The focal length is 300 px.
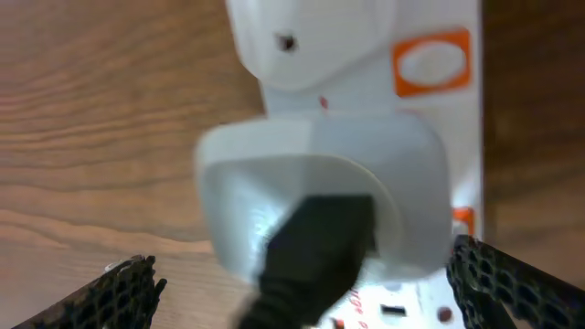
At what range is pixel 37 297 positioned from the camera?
10.65 inches

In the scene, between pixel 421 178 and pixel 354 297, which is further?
pixel 354 297

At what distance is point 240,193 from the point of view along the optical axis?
3.02 inches

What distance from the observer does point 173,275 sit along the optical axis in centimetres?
19.1

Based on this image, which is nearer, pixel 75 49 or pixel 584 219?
pixel 584 219

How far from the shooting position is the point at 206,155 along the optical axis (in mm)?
80

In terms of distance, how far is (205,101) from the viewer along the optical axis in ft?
0.463

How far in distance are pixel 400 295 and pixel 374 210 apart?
0.063m

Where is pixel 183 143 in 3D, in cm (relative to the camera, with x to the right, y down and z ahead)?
(-5.5, -1.0, 15.4)

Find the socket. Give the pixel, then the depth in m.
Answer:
(430, 55), 0.082 m

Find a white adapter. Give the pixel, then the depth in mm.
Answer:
(320, 187), 67 mm

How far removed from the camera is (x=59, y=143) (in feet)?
0.620

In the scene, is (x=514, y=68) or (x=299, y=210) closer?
(x=299, y=210)

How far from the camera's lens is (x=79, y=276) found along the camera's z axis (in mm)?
233

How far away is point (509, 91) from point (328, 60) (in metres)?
0.063

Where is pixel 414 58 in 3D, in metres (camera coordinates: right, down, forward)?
(0.035, -0.029, 0.083)

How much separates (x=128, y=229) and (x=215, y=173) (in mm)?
148

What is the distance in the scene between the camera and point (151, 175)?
0.169 m

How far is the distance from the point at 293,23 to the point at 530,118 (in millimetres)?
84
